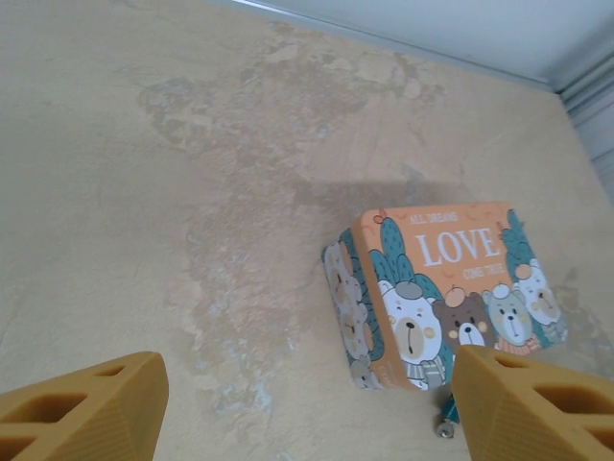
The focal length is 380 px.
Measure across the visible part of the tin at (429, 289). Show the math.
Real size ≈ 18.7 cm
Edges: (338, 323), (533, 251)
Size in pixels = √((533 − 338)² + (323 − 251)²) = 208 px
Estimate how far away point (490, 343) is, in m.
0.272
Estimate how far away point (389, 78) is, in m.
0.474
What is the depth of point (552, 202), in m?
0.505
